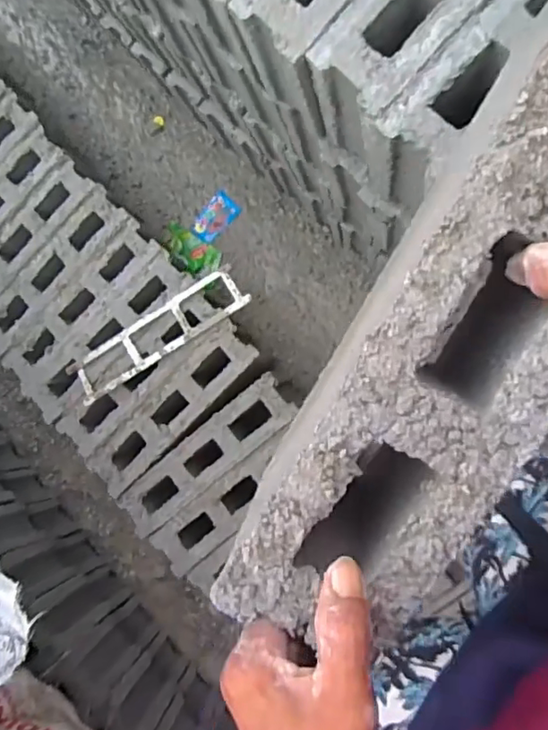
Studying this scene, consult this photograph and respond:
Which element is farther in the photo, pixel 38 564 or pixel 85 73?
pixel 85 73

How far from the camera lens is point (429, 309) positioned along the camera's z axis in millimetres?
269

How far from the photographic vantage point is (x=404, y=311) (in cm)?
27.1

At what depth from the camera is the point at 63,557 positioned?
1.202 meters

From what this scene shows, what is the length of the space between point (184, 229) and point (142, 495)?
652 millimetres

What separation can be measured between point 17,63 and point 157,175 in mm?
518

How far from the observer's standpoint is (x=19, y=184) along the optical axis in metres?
1.206

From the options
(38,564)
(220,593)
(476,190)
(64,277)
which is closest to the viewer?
(476,190)

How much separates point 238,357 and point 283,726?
856 mm

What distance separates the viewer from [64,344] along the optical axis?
118.8 centimetres

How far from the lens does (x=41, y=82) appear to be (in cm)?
150.9

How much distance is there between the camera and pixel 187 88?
3.954 feet

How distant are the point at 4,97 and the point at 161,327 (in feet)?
2.036

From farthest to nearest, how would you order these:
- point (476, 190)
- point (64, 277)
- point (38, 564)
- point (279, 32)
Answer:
point (64, 277), point (38, 564), point (279, 32), point (476, 190)

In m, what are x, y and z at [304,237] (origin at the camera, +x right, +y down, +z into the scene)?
(0.074, -0.304, 1.372)

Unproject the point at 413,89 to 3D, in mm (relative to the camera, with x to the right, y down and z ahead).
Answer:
(128, -253, 528)

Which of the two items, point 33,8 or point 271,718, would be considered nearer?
point 271,718

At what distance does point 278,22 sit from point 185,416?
733 mm

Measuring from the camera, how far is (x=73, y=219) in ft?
3.910

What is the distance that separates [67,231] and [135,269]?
0.568ft

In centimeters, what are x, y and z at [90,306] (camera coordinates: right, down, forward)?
(-37.4, -12.0, 117.8)

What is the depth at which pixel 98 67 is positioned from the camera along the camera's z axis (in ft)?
4.888

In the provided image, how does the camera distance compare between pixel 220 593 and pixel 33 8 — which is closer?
pixel 220 593
